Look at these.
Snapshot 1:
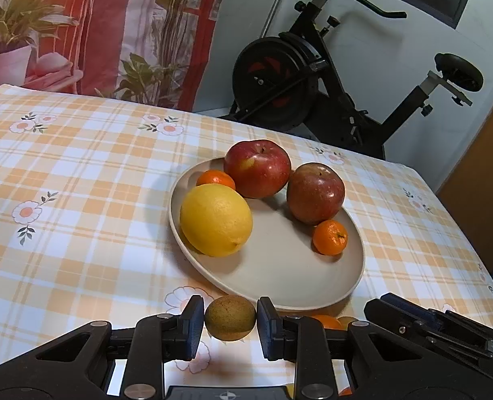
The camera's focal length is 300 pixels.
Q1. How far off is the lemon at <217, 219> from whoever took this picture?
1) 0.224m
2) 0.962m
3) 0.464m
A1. 1

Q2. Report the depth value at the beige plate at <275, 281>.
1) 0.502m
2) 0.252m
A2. 2

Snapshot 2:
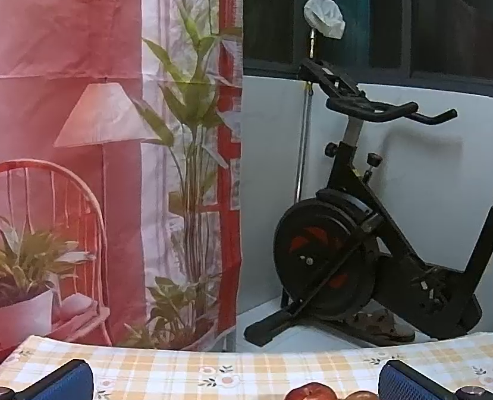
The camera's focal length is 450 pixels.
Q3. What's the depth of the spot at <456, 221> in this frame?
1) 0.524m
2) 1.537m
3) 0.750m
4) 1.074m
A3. 2

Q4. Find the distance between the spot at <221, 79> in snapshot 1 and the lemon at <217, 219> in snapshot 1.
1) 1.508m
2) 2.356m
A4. 1

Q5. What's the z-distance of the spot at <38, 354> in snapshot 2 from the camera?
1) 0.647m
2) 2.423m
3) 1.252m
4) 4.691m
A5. 1

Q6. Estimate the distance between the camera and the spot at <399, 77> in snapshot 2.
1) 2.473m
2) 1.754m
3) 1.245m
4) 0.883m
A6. 2

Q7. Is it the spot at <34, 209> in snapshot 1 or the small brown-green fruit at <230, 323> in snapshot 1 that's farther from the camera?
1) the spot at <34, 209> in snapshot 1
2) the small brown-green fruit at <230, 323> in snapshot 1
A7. 1

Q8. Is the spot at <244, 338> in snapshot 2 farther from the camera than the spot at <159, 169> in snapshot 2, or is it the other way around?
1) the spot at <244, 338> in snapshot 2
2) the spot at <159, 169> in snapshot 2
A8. 1

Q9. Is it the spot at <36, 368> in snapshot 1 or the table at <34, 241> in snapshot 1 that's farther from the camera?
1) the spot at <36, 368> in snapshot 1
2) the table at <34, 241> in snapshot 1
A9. 2

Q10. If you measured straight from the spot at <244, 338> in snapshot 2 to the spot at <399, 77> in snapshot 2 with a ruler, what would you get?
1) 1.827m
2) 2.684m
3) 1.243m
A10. 3

